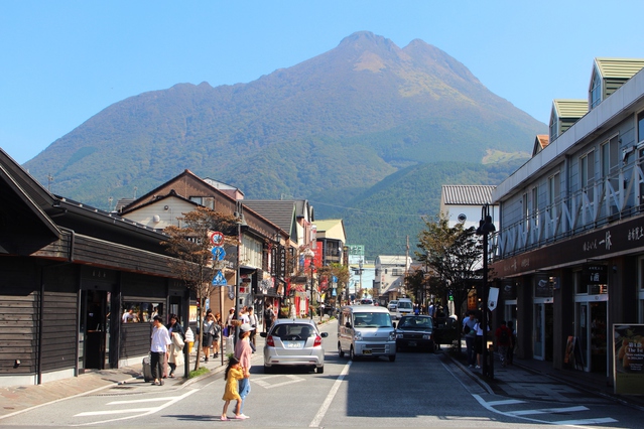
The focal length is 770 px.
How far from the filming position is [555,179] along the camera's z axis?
28.9 meters

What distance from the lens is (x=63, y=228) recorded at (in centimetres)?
1905

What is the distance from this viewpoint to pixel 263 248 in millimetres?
60531

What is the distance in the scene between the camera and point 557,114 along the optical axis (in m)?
30.2

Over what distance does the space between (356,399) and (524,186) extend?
1907cm

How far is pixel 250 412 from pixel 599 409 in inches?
291

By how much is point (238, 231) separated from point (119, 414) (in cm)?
1477

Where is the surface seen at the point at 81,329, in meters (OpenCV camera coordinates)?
(-6.90, 3.31, 21.98)

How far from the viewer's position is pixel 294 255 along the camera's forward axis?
69.2 m

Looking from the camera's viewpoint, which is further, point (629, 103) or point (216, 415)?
point (629, 103)

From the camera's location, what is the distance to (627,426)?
1385 centimetres

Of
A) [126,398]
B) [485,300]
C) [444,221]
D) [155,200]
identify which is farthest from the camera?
[155,200]

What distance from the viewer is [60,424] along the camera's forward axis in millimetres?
13703

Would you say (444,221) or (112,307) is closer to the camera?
(112,307)

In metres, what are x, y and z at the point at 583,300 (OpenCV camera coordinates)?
(8.34, 2.75, 24.53)

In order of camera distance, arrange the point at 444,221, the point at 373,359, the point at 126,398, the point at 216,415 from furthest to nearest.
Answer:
the point at 444,221 > the point at 373,359 > the point at 126,398 > the point at 216,415

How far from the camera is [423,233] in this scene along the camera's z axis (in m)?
37.7

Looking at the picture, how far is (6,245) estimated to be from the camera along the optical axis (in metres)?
18.0

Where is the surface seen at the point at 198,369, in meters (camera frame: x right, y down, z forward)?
(-3.73, 4.66, 23.12)

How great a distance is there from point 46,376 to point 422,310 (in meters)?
56.5

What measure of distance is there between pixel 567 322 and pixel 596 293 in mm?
2685

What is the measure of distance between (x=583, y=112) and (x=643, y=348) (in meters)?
15.5

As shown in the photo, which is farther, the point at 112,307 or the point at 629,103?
the point at 112,307
